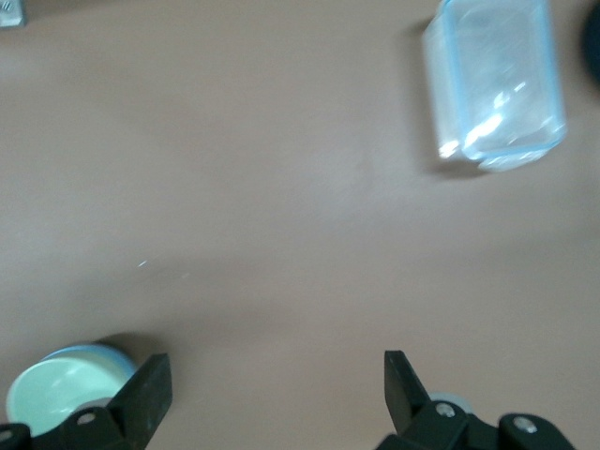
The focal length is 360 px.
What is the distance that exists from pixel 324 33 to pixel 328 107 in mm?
100

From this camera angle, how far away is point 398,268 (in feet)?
1.658

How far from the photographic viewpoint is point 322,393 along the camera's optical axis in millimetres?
502

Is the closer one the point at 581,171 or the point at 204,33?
the point at 204,33

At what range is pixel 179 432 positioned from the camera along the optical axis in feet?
1.602

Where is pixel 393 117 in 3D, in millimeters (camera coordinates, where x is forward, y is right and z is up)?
(497, 125, 150)

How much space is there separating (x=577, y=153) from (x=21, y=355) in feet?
2.675

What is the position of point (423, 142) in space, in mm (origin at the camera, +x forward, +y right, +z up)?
(502, 168, 116)

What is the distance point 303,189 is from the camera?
0.491 metres

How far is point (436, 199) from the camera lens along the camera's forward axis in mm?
506

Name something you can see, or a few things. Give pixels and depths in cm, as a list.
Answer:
- green bowl [54,394]: 41.6 cm

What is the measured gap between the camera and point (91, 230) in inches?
18.53

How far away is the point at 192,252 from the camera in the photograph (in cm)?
48.3

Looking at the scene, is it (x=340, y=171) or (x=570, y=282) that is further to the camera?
(x=570, y=282)

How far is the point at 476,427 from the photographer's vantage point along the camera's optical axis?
10.2 centimetres

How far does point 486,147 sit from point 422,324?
0.827 ft

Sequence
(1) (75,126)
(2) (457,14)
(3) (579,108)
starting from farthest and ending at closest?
(3) (579,108) > (1) (75,126) > (2) (457,14)

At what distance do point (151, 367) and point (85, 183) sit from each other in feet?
1.369
